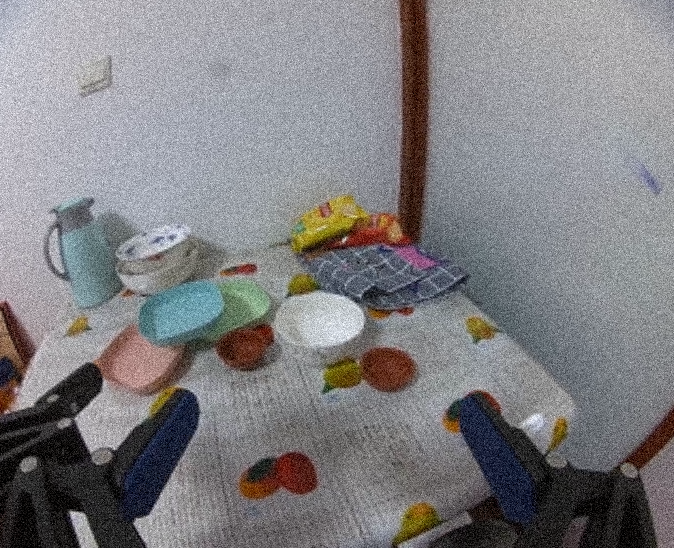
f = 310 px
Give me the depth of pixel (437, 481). 258 millimeters
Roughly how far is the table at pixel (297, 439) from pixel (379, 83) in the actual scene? 835 millimeters
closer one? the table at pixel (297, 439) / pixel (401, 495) pixel (401, 495)
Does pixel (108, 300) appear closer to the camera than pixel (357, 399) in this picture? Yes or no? no
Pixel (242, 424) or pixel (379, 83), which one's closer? pixel (242, 424)
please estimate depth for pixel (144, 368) 382 millimeters
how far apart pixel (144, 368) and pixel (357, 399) 321 millimeters
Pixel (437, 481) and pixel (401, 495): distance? 44 millimeters
